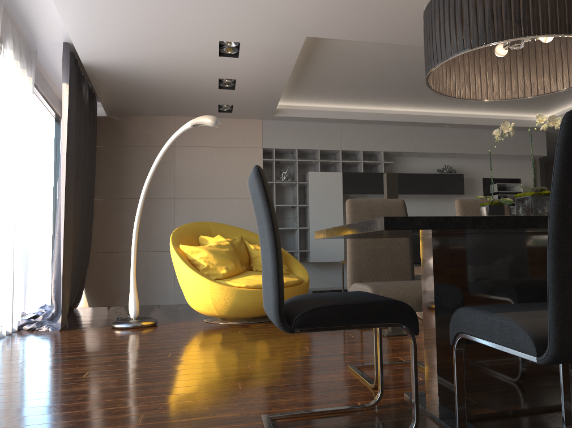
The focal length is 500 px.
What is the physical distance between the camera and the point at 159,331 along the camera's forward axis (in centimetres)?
447

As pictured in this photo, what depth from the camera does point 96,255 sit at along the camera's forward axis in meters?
6.76

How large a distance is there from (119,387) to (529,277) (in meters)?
2.05

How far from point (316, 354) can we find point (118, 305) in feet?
13.8

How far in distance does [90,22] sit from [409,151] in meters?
4.66

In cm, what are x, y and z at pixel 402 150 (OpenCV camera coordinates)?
(173, -95, 727)

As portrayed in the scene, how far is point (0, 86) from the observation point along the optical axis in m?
4.28

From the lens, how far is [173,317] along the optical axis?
17.6 ft

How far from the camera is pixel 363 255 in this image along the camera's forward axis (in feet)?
9.21

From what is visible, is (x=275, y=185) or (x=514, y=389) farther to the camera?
(x=275, y=185)

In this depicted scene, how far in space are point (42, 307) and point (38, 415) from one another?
427 cm

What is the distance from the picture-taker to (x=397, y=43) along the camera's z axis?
14.3ft

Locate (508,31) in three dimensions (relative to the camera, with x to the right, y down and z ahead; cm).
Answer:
(81, -66, 172)

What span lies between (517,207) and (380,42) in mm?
2755

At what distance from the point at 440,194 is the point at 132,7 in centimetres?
505

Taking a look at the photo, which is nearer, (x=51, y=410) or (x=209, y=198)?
(x=51, y=410)

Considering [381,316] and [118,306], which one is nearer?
[381,316]

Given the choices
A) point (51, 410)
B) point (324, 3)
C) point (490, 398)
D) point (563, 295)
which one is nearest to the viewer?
point (563, 295)

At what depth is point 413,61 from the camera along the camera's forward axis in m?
5.29

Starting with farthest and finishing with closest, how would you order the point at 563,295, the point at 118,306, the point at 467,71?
1. the point at 118,306
2. the point at 467,71
3. the point at 563,295

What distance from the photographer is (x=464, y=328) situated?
143 centimetres

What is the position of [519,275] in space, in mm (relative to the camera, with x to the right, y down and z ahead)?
(950, 250, 1944)

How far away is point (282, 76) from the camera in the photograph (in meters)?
5.27
